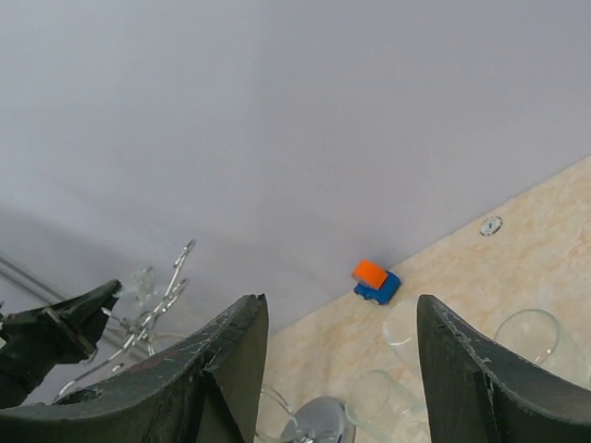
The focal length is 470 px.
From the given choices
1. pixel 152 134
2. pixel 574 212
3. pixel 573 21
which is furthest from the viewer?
pixel 152 134

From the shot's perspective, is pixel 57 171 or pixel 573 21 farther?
pixel 57 171

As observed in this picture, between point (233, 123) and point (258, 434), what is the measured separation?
52.6 cm

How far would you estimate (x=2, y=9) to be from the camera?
2.375 ft

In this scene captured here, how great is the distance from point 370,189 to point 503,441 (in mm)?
736

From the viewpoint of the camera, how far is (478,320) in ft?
2.055

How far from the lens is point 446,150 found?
72.4 cm

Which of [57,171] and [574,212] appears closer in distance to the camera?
[574,212]

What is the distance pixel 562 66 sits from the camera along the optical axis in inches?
24.46

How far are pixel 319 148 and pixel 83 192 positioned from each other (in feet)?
1.457

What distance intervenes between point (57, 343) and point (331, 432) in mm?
377

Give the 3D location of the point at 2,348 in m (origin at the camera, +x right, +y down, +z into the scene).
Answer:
(-0.326, 0.143, 0.559)

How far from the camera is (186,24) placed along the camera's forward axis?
68.8cm

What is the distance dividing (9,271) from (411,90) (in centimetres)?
85.9

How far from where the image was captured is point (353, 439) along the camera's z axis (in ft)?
2.129

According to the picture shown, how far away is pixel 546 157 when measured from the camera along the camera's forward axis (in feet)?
2.292

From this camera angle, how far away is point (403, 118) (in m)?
0.708

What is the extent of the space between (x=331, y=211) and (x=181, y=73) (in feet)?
1.061

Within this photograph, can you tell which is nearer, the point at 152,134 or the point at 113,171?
the point at 152,134

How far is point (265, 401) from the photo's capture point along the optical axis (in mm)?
879

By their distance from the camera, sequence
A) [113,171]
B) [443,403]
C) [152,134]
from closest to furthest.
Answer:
[443,403] → [152,134] → [113,171]

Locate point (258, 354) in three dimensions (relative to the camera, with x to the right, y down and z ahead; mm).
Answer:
(-10, 38, 135)

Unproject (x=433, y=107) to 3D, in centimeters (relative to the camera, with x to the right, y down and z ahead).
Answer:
(20.7, -17.1, 68.9)
